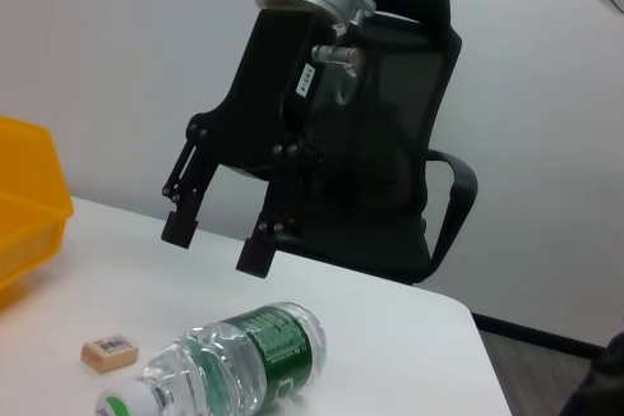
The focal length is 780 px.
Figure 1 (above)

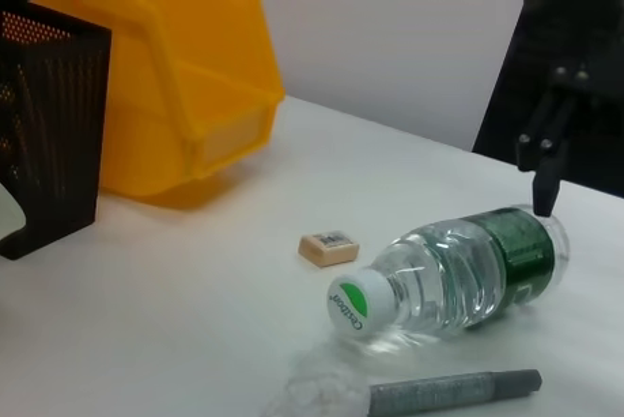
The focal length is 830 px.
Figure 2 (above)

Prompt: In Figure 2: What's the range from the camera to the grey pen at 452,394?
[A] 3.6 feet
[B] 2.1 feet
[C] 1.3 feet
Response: [C] 1.3 feet

